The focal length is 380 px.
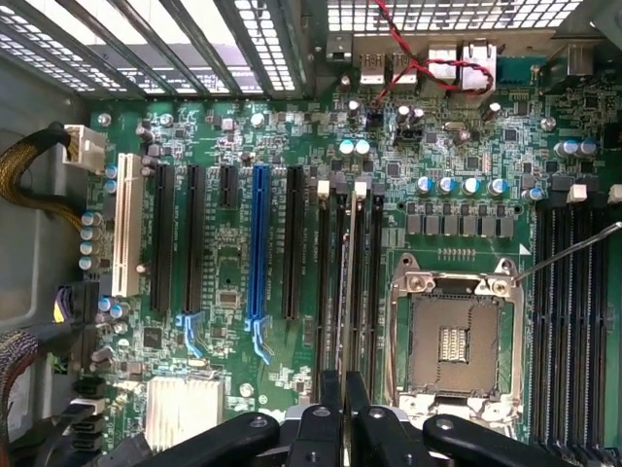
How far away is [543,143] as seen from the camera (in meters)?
0.220

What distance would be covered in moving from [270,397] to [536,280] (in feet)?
0.560

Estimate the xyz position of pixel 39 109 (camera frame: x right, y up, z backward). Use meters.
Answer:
(-0.154, 0.073, -0.215)

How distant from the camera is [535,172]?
0.220m

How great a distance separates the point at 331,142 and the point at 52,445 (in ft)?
0.755

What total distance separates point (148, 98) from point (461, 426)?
24.5cm

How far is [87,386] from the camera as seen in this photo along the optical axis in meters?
0.235

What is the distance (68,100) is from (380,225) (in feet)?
0.679

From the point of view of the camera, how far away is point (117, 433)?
0.240 m

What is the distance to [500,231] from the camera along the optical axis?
217mm

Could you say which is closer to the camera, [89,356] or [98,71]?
[98,71]

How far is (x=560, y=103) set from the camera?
0.219 m

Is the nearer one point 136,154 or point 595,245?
point 595,245

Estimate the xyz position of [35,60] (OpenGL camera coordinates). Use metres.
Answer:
(-0.140, 0.090, -0.193)

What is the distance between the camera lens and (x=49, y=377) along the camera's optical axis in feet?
0.757

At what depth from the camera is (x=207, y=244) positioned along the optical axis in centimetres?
23.8

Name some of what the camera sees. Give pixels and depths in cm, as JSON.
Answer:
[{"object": "CPU socket", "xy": [452, 341], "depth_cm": 22.1}]
